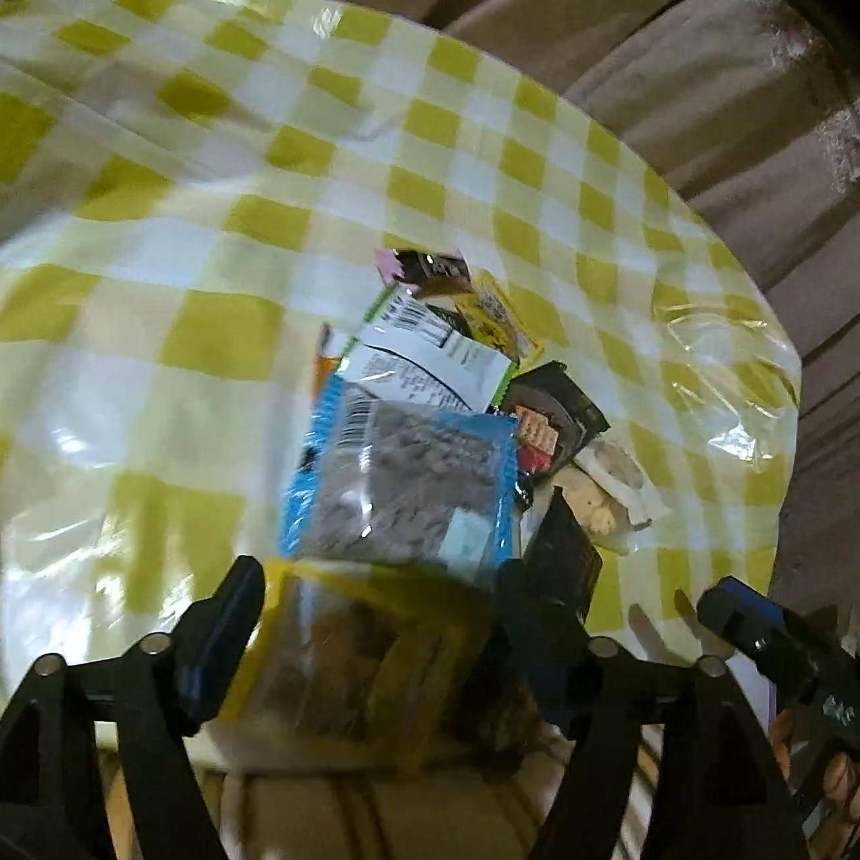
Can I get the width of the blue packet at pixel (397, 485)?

It's about 2.6 in across.

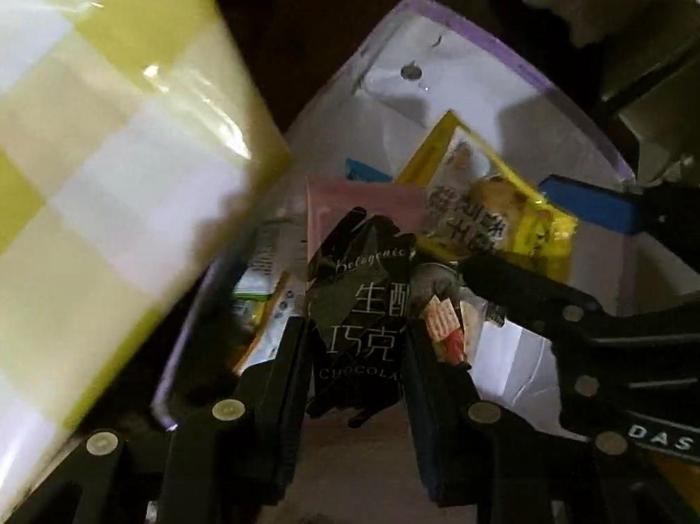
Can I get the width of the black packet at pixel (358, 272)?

It's about 1.1 in across.

